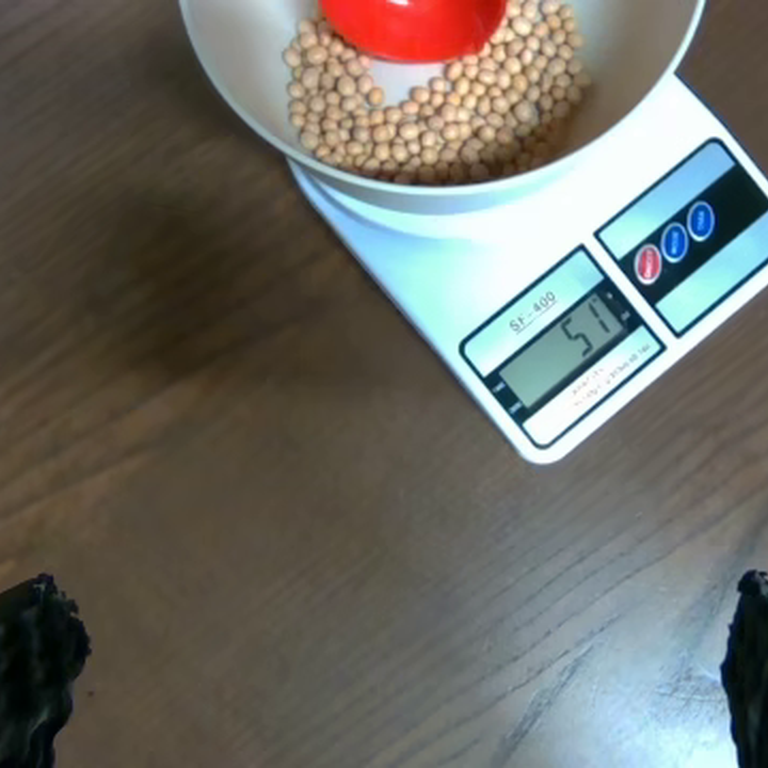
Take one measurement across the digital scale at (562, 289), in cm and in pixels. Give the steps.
Real span ≈ 15.4 cm
Opposite edges: (412, 322), (689, 90)
Apparent span = √((689 - 412)² + (322 - 90)²) = 361 px
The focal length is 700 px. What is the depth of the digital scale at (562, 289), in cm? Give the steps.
Distance = focal length × real span / apparent span = 700 × 15.4 / 361 = 29.9 cm
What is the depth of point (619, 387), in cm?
28.7
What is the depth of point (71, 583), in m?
0.296
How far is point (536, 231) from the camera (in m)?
0.287
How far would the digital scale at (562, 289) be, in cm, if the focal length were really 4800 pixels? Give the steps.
Distance = focal length × real span / apparent span = 4800 × 15.4 / 361 = 204.8 cm
